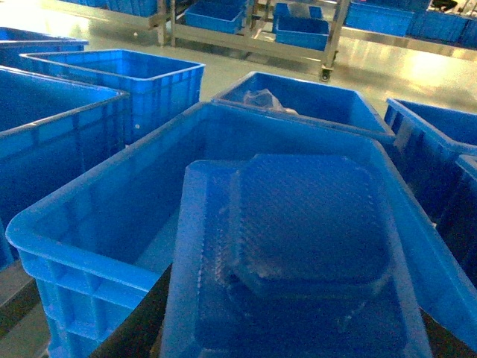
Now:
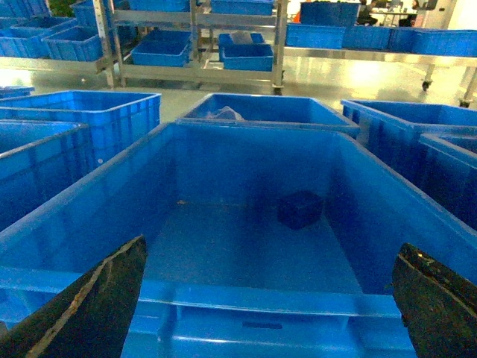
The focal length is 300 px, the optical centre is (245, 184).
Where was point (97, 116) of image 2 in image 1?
[139, 84]
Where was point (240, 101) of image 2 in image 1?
[282, 83]
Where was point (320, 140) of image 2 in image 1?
[351, 144]
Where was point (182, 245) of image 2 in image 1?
hidden
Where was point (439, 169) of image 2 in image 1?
[468, 196]
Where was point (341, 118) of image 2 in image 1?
[379, 123]
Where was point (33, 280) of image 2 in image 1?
[57, 254]
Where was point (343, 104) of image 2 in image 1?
[388, 102]
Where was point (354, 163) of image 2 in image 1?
[377, 176]
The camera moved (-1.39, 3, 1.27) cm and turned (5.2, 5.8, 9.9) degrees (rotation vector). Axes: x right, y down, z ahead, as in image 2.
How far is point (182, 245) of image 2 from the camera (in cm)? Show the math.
Match in image 1: hidden, so can't triangulate
Depth ≈ 46.8 cm
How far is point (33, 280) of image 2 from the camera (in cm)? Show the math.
Match in image 1: (57, 254)
Lens distortion: small
With the camera's turn undone = (57, 254) rotated by (-5.2, -5.8, -9.9) degrees = (24, 327)
Shift in y = 327 − 280 = 47 px
Pixels from centre = 327 − 184 = 143 px
Depth = (focal length × move down − pixels from centre × move ahead) ÷ shift = (300 × 3 − 143 × 1.27) ÷ 47 = (900 − 181.61) ÷ 47 = 718.39 ÷ 47 = 15.3 cm
